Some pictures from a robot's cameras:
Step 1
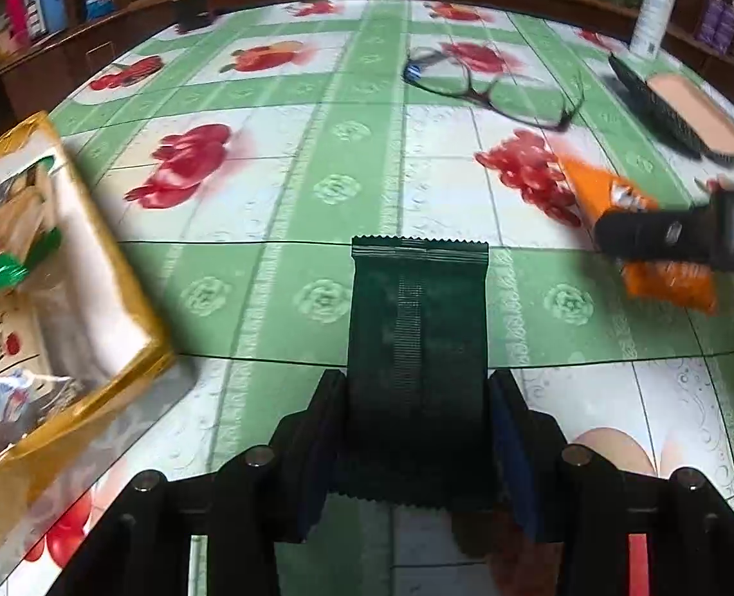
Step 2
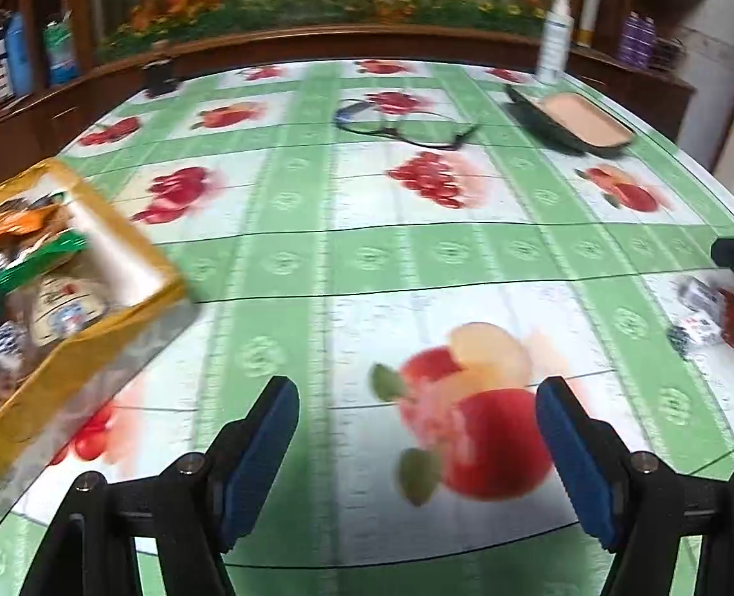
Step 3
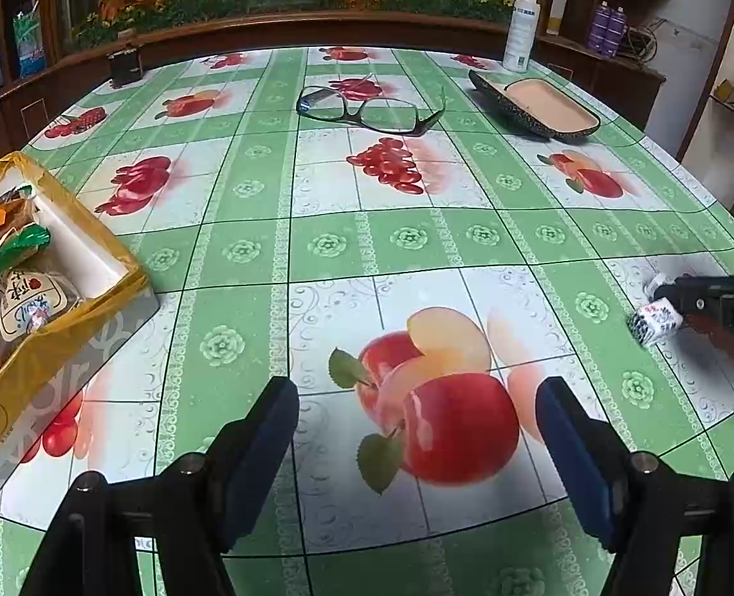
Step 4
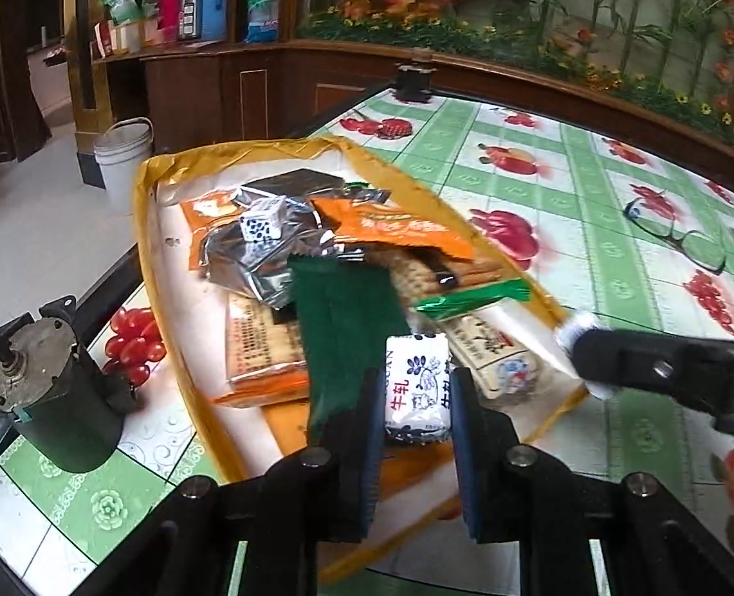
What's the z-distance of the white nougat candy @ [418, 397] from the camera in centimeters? 11.6
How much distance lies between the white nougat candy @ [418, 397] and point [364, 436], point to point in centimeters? 3.0
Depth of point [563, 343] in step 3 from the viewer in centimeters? 18.8
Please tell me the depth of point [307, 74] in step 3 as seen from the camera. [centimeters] 47.5
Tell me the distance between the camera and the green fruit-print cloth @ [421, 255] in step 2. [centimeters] 23.6
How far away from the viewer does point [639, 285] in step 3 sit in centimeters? 22.1
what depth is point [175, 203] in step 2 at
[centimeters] 28.6
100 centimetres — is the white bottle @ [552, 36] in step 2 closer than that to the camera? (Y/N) Y.
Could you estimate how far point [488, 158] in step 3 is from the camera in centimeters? 32.5
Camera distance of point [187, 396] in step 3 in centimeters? 16.2
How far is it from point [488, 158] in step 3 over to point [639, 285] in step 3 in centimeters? 17.5
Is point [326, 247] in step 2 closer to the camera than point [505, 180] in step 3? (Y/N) Y.
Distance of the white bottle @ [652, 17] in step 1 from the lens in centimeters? 34.3
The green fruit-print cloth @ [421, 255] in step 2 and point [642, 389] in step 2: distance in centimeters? 15.0
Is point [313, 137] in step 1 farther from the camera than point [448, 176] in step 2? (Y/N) N.
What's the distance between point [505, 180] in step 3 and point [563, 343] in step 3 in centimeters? 16.4
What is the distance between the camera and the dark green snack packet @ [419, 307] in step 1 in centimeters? 12.1
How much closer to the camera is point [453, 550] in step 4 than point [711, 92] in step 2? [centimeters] 81.6
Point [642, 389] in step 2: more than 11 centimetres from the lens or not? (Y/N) Y.
